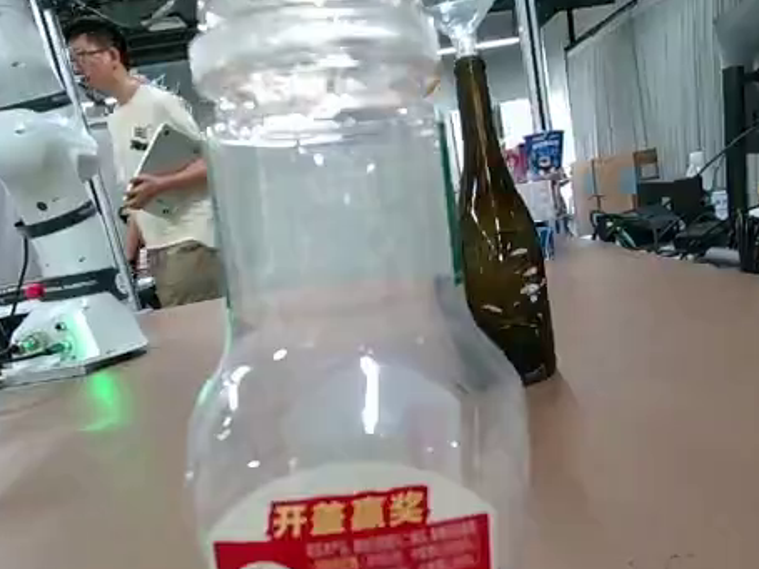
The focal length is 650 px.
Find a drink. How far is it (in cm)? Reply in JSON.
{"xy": [357, 474], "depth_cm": 9.0}
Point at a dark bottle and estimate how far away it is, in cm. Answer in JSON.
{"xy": [506, 287], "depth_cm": 58.4}
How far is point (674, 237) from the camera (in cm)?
126.4
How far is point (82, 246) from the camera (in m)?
0.999
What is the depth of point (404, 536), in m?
0.091
